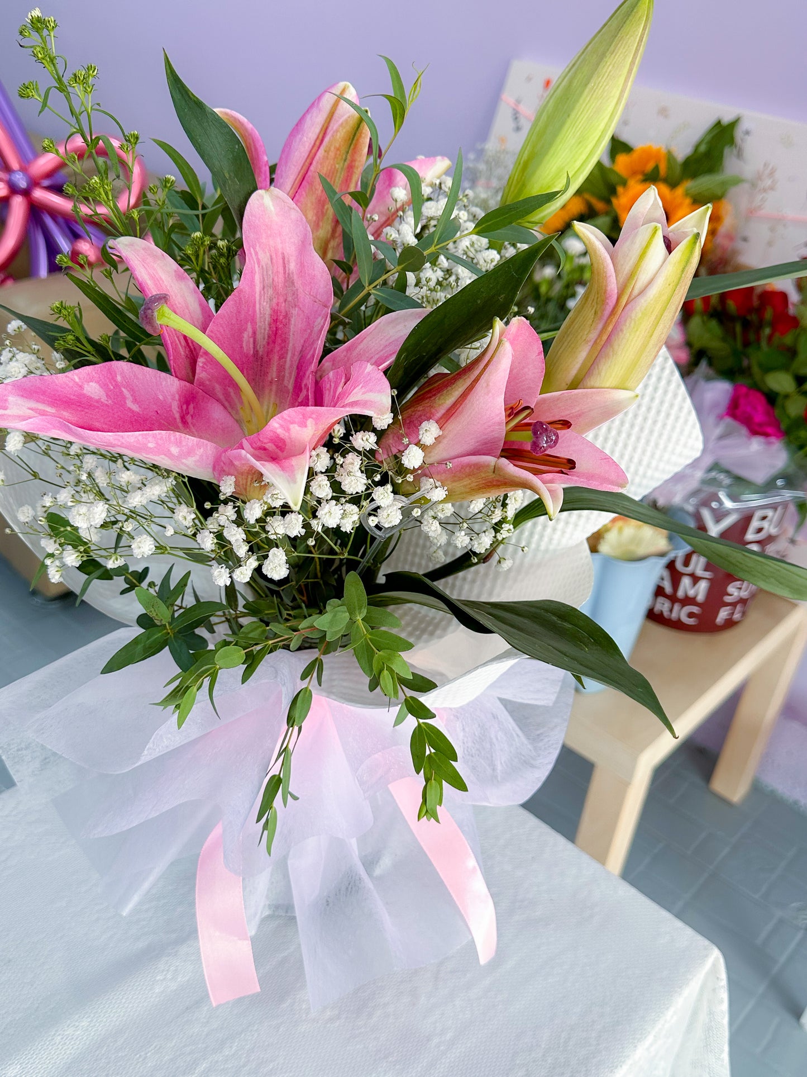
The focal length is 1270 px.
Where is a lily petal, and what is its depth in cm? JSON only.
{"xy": [271, 311], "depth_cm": 66.3}
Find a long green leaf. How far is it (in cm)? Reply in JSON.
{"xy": [544, 636], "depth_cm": 70.9}
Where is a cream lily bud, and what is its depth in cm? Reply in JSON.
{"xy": [626, 299], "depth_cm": 64.4}
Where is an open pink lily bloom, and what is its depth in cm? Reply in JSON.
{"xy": [509, 426], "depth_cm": 66.4}
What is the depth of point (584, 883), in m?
0.96
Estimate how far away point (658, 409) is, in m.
0.79
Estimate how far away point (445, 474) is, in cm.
67.1
